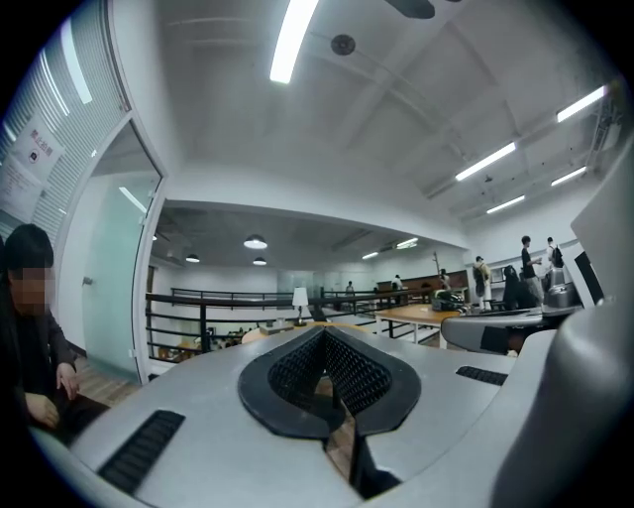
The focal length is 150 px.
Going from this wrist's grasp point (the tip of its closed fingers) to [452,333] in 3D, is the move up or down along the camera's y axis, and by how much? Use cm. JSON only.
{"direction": "down", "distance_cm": 3.2}

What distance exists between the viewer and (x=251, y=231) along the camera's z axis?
17.391 feet

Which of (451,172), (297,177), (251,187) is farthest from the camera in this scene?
(451,172)

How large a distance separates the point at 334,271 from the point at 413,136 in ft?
19.91

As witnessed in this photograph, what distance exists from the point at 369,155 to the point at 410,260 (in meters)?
5.12

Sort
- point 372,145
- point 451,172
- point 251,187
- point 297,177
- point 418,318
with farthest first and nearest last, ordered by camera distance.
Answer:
point 451,172 → point 372,145 → point 297,177 → point 251,187 → point 418,318

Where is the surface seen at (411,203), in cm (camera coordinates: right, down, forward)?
(209.0, -115.5, 310.1)

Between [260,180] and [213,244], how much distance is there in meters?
5.01

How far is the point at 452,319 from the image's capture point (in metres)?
0.12

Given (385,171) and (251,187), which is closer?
(251,187)

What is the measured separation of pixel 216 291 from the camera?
520.9cm

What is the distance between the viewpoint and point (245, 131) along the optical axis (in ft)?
6.37

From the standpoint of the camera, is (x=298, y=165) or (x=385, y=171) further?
(x=385, y=171)

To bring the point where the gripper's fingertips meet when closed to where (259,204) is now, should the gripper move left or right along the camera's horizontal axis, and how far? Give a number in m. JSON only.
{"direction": "left", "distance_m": 0.801}

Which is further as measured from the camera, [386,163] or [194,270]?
[194,270]

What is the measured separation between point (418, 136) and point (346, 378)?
143.47 inches

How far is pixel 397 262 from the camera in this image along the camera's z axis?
666.5cm

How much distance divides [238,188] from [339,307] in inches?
225.66

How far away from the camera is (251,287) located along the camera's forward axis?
580.9 centimetres

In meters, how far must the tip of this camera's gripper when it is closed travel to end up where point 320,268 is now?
6.93

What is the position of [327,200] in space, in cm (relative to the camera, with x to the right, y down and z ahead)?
(8.9, -79.6, 219.8)

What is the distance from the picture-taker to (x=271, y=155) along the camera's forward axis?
206.7 centimetres

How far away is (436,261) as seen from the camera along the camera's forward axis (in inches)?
100.44

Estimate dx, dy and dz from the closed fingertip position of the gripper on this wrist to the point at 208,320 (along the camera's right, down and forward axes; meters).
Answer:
(-1.246, 0.686, 1.231)

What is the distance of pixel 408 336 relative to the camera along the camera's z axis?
228.7 centimetres

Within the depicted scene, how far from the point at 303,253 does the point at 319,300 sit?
202.24 inches

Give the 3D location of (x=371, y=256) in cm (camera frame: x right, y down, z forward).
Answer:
(261.4, 15.0, 757.0)
